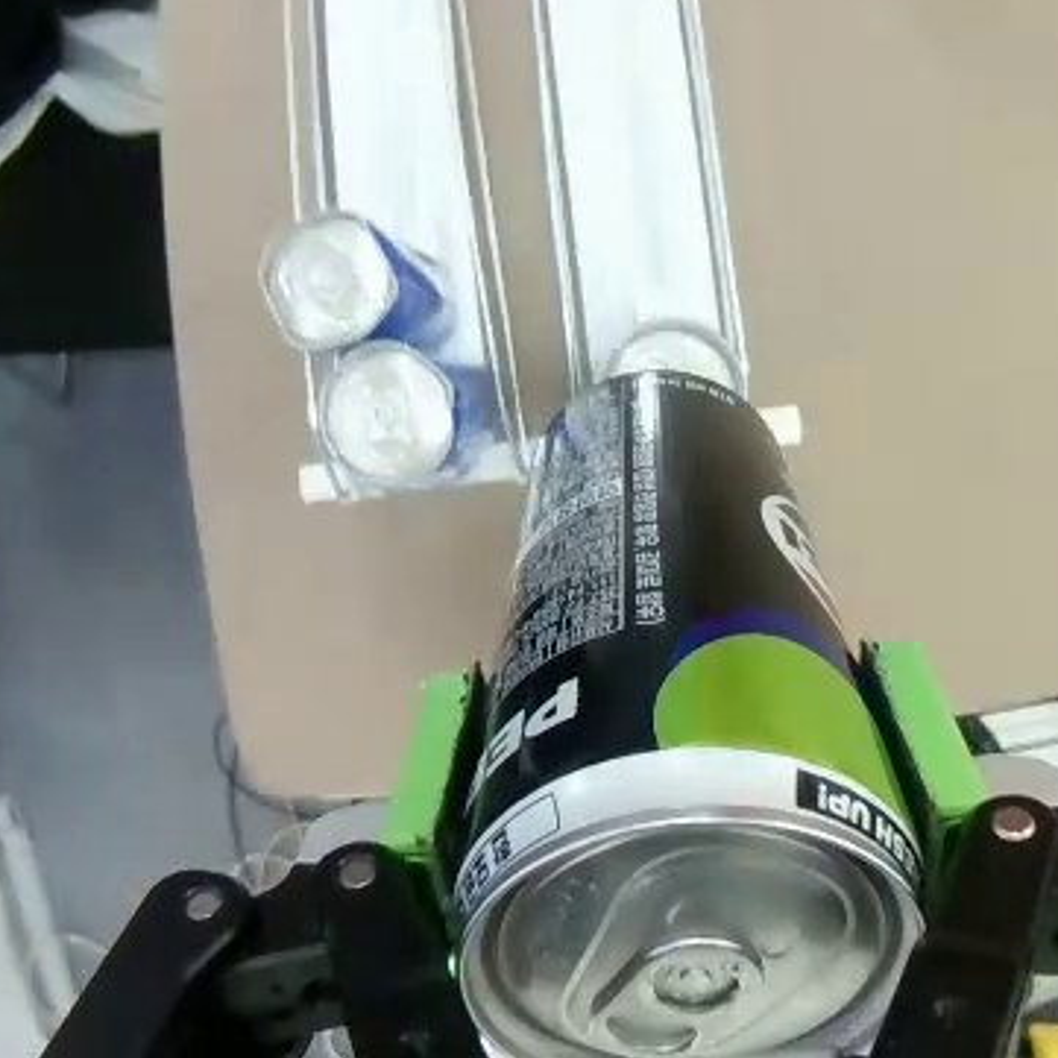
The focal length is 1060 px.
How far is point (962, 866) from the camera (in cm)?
9.4
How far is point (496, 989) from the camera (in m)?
0.10
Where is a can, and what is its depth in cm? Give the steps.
Pixel: (344, 285)
Opposite edges: (353, 214), (357, 340)
Size in pixels = sqrt((357 - 353)^2 + (340 - 214)^2) = 126 px
True size ≈ 4.7 cm
Distance = focal length * true size / size in pixels = 1060 * 4.7 / 126 = 39.5 cm
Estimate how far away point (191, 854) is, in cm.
140.1
